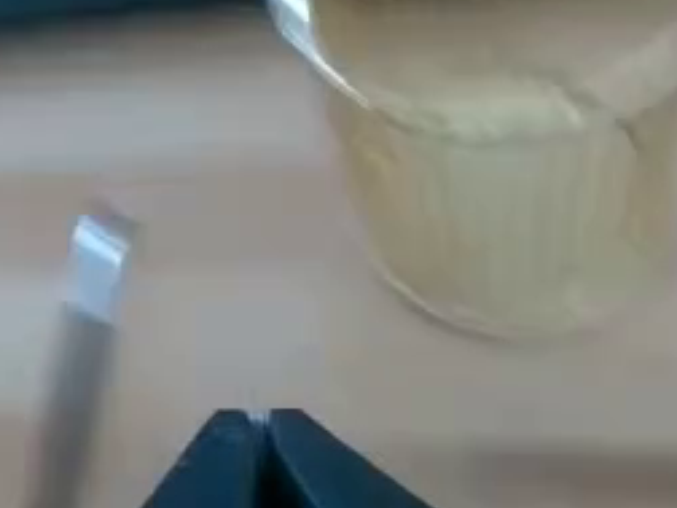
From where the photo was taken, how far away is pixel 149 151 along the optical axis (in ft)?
0.928

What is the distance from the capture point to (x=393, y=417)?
0.228 metres

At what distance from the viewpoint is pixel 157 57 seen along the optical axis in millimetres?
299

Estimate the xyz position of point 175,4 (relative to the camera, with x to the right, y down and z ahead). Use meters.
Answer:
(-0.056, -0.086, 0.299)

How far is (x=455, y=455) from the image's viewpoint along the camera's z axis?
0.725 feet

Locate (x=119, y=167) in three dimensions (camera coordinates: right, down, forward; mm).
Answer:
(-73, -29, 284)

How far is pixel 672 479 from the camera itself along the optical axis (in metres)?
0.208

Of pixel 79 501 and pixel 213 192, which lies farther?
pixel 213 192

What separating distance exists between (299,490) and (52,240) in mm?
216

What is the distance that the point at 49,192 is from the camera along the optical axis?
0.287 meters

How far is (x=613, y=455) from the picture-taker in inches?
8.38

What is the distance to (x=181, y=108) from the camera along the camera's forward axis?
287mm

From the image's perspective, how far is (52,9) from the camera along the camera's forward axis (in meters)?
0.307

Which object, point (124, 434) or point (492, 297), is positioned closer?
point (492, 297)

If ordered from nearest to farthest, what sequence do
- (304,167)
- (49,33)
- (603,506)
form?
1. (603,506)
2. (304,167)
3. (49,33)

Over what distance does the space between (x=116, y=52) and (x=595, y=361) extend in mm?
189

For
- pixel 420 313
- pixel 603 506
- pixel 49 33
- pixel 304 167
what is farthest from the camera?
pixel 49 33

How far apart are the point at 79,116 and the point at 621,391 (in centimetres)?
19.3

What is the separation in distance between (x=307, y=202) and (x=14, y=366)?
105 mm

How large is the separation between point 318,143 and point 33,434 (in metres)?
0.123

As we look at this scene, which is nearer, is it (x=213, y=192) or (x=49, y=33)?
(x=213, y=192)

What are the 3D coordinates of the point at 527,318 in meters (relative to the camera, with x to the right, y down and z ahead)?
(0.045, 0.016, 0.226)

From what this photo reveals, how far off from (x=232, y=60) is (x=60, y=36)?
0.073 m
